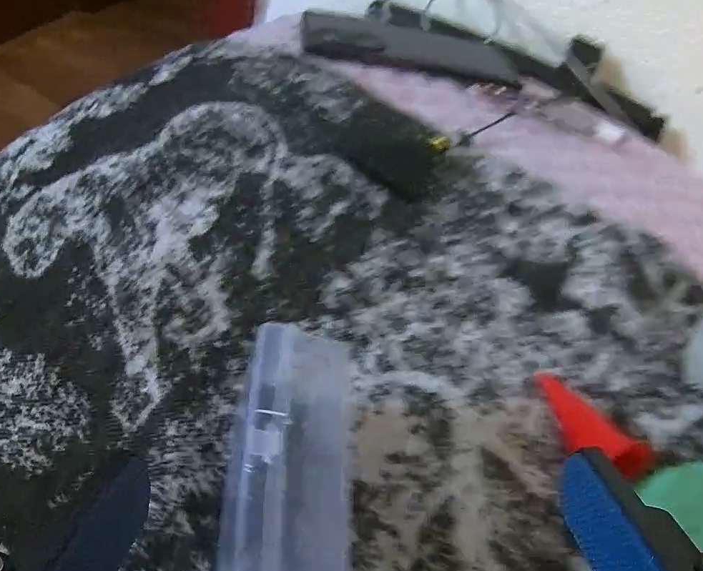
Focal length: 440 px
1. Let me know the depth of the spot at (680, 29). Report lengths in cm. Roughly is fine.
32 cm or so.
2. Distance, the spot at (588, 491) to the spot at (375, 468) (cm)? Roughly is fine.
Looks like 8 cm.
3. i need the depth for the spot at (116, 359)
Report lengths in cm. Roughly is fine.
About 16 cm.
4. the depth at the spot at (151, 351) (cm)? Roughly is fine.
Estimated at 16 cm.
5. If I drew a straight line from the spot at (68, 374) to the spot at (116, 359), how long would it be (cm)? Roughly is fine.
Looks like 2 cm.
6. Of the spot at (588, 491) and the spot at (68, 374), which sits deeper in the scene?
That would be the spot at (68, 374).
7. Work out how far the spot at (375, 468) is from the camera's viewpoint. Report lengths in cm. Roughly is fine.
Around 15 cm.
